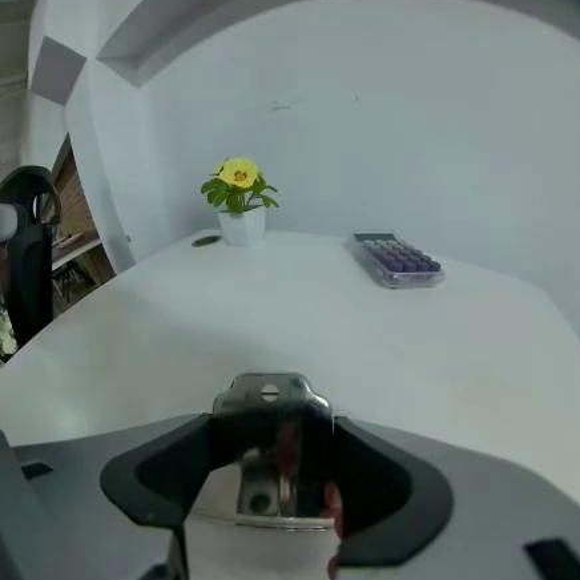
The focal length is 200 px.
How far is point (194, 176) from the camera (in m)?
0.537
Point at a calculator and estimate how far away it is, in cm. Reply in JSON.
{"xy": [393, 262], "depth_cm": 21.9}
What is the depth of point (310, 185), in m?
0.420
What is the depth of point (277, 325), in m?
0.196
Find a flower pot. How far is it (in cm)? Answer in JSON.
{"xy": [242, 229], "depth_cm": 33.9}
